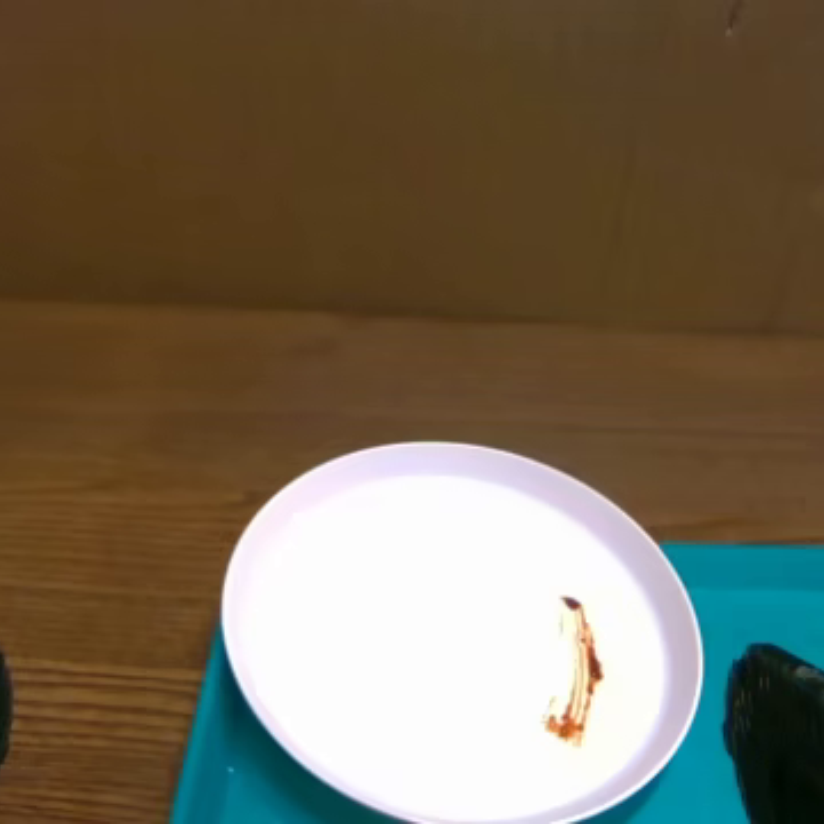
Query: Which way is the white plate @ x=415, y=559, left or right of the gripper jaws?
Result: right
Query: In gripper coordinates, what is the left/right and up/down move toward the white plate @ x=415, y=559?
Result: right by 20 millimeters, then down by 135 millimeters
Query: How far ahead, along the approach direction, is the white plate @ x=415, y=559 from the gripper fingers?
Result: approximately 203 millimeters
